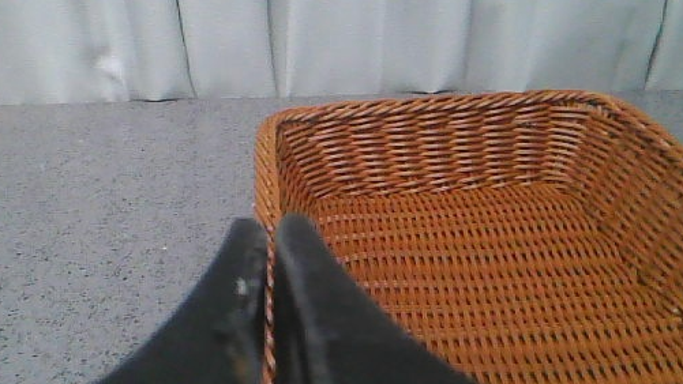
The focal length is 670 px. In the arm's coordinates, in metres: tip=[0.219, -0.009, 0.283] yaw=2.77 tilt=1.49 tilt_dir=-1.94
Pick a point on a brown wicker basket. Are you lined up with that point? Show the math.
Brown wicker basket: pixel (520, 225)
Going straight down, the gripper lands: below the image
Gap right in the image ≈ 0.159 m
Gap up in the image ≈ 0.253 m
Image right, in the arm's axes = (cos(yaw), sin(yaw)) = (cos(2.77), sin(2.77)) = (-0.932, 0.363)
Image up, in the arm's axes = (-sin(yaw), cos(yaw)) = (-0.363, -0.932)
Move = gap right * image right + gap up * image up = 0.159 * (-0.932, 0.363) + 0.253 * (-0.363, -0.932) = (-0.240, -0.178) m
Target = tip + move = (0.219, -0.009) + (-0.240, -0.178) = (-0.021, -0.187) m
Distance to move = sqrt((-0.240)^2 + (-0.178)^2) = 0.299 m
Lined up (within 0.02 m)? 0.299 >= 0.02, so no
